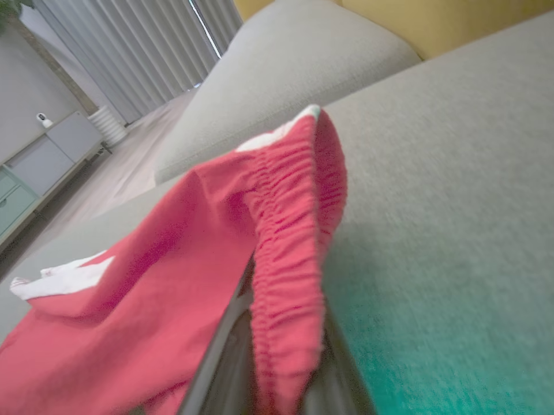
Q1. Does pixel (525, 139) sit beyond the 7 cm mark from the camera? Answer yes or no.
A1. yes

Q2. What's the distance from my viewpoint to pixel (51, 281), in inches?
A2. 8.6 in

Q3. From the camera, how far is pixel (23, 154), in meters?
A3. 2.084 m

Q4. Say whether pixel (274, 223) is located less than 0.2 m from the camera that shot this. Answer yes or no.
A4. yes

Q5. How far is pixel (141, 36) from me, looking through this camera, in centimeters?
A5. 324.4 cm

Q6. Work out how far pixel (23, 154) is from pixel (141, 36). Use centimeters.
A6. 193.5 cm

